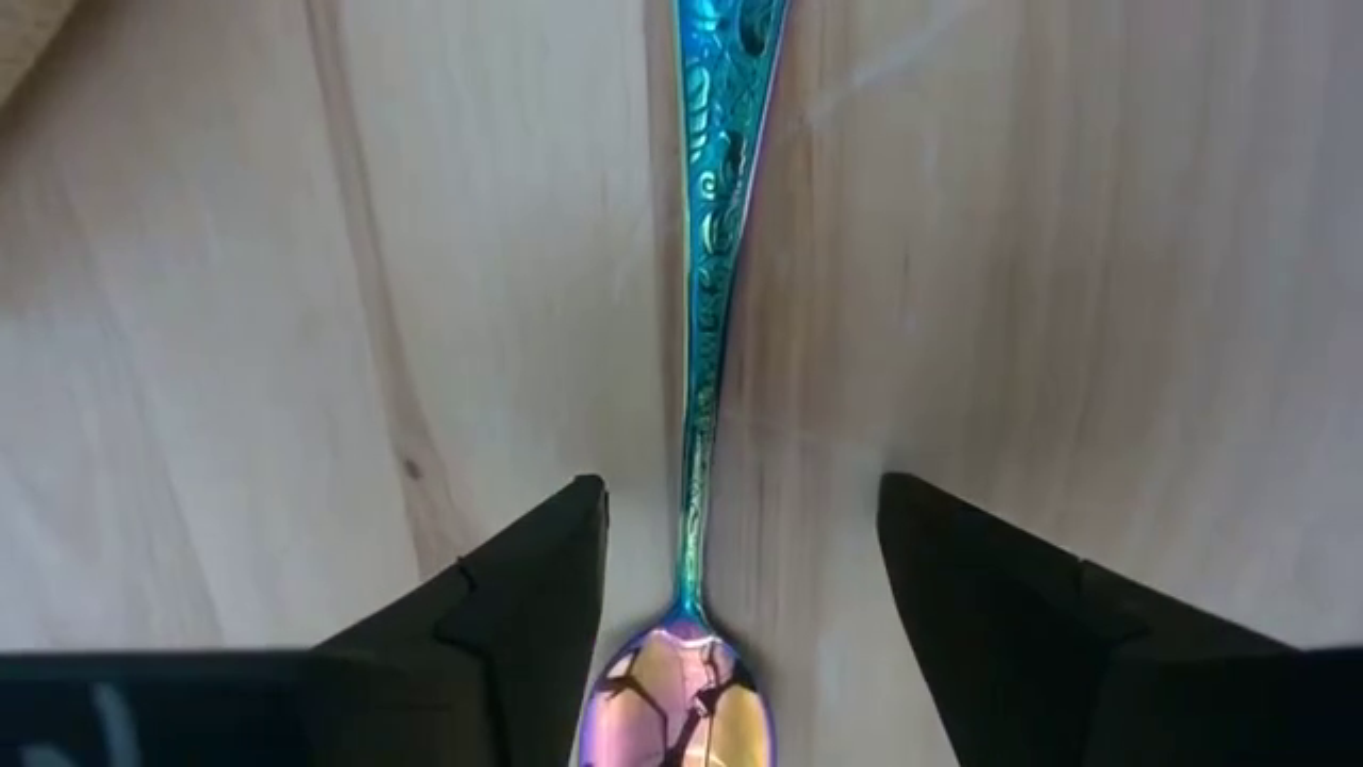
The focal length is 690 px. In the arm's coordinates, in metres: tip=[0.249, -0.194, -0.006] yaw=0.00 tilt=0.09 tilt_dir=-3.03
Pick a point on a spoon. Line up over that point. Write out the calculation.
Spoon: pixel (703, 363)
Going straight down, the gripper lands at: (750, 504)
Error right in the image ≈ -0.008 m
Error up in the image ≈ 0.024 m
Image right, in the arm's axes = (cos(yaw), sin(yaw)) = (cos(0.00), sin(0.00)) = (1.000, 0.000)
Image up, in the arm's axes = (-sin(yaw), cos(yaw)) = (0.000, 1.000)
Move = error right * image right + error up * image up = -0.008 * (1.000, 0.000) + 0.024 * (0.000, 1.000) = (-0.008, 0.024) m
New position = tip + move = (0.249, -0.194) + (-0.008, 0.024) = (0.241, -0.170) m
Length of the move = sqrt((-0.008)^2 + 0.024^2) = 0.025 m
Already lined up (within 0.02 m)? 0.025 >= 0.02, so no
